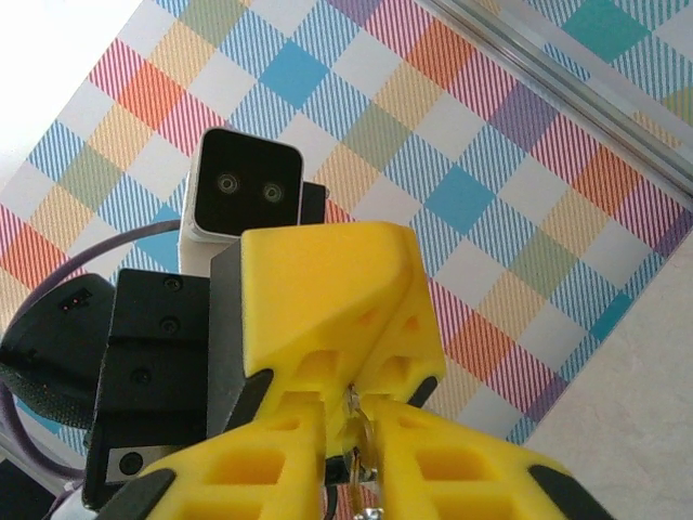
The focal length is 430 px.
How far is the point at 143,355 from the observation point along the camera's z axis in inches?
5.06

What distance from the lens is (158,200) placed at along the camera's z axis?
0.713m

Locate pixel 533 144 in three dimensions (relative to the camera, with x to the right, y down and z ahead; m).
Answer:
(0.318, -0.194, 0.702)

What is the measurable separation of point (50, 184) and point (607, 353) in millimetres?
920

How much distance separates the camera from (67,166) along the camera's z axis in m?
0.713

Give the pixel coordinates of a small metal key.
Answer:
(360, 439)

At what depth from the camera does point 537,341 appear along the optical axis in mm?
706

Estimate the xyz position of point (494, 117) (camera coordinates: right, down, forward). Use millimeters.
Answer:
(253, -239, 702)

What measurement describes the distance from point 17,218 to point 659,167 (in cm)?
106.8

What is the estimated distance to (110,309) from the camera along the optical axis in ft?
0.641

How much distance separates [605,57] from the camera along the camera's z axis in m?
0.601

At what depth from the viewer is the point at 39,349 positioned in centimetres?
18.0

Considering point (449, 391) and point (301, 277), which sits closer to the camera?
point (301, 277)

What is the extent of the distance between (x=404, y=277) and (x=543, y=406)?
2.447ft

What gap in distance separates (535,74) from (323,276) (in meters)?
0.742

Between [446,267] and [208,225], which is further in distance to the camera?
[446,267]

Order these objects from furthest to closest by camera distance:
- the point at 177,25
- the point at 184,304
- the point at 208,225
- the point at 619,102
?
1. the point at 177,25
2. the point at 619,102
3. the point at 208,225
4. the point at 184,304

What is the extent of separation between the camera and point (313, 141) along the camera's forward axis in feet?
2.325
